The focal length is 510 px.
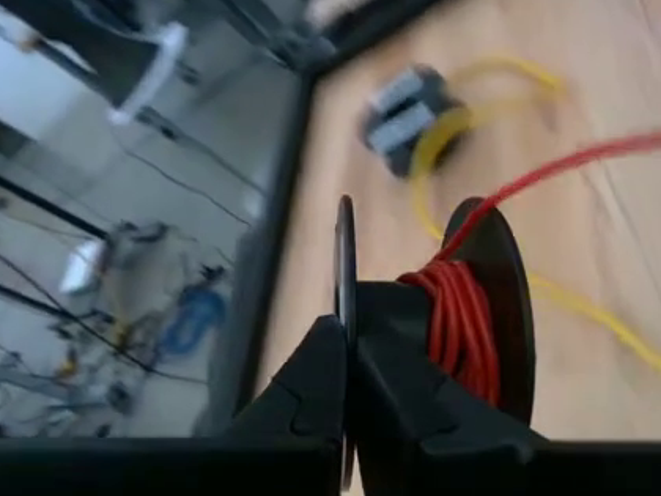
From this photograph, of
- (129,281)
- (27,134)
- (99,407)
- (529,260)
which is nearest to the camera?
(529,260)

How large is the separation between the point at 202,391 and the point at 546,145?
1.587 meters

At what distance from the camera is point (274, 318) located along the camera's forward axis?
1.259 ft

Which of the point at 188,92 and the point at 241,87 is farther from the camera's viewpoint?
the point at 188,92

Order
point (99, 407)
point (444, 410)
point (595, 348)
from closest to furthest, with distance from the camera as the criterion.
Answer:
point (444, 410) < point (595, 348) < point (99, 407)

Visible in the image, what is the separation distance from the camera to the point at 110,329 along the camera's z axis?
241.2 cm

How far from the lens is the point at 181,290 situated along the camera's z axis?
2.110 m

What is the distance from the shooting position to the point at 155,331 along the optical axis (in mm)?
2093

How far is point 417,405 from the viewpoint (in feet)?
0.216

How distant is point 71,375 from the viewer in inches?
97.50

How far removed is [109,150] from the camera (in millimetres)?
4060

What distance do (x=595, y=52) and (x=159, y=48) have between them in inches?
62.24

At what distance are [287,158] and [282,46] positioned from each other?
7.169ft

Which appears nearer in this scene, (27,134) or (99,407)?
(99,407)

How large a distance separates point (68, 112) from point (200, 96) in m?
2.155

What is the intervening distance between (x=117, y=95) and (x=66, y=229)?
143.2cm

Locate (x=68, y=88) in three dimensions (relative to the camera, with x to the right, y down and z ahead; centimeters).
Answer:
(-241.9, -146.6, 454.9)

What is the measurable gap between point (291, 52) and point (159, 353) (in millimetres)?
1527

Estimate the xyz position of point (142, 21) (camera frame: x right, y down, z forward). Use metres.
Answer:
(-1.208, -1.453, 3.189)

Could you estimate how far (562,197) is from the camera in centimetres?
27.0

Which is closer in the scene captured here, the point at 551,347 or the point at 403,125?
the point at 551,347

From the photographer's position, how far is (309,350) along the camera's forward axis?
8.2 centimetres

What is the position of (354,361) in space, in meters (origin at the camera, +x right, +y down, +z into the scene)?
(0.004, 0.019, 0.085)
